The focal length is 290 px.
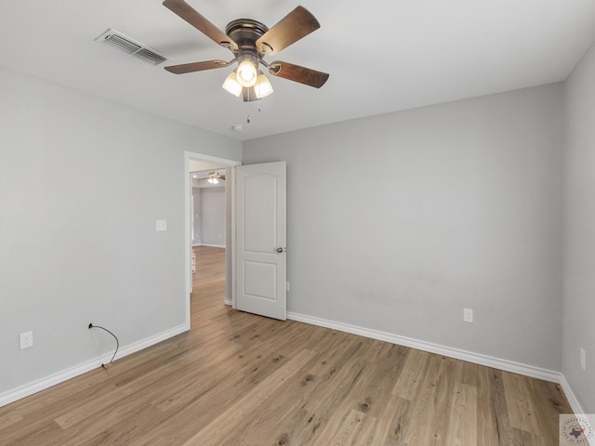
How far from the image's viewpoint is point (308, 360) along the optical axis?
9.07 feet

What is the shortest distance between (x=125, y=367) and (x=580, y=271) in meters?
3.73

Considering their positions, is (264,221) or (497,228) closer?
(497,228)

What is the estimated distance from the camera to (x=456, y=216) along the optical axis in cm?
279

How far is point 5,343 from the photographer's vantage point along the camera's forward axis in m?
2.15

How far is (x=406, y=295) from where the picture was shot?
10.1 ft

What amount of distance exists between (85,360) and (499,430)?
130 inches

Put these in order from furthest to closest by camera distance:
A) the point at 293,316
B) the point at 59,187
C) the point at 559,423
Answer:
the point at 293,316 → the point at 59,187 → the point at 559,423

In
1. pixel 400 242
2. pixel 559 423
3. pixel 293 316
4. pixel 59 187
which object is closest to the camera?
pixel 559 423

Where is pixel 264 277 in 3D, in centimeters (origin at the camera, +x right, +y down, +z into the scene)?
(-45, 74, 391)

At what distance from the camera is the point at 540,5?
1.52 metres

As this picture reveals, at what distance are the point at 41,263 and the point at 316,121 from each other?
9.71ft

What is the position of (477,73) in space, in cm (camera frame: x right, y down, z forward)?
(140, -116, 225)

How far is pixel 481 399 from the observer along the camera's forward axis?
2195 mm

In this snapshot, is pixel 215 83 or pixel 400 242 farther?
pixel 400 242

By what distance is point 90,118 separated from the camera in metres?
2.60

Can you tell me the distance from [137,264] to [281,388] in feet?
6.21

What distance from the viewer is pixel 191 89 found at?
2.52 meters

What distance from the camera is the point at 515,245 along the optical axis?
254cm

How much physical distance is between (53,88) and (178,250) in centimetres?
185

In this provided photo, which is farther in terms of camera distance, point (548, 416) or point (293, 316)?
point (293, 316)

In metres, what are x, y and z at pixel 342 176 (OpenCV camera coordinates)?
(0.54, -0.56, 3.43)

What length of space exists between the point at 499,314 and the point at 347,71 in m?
2.49
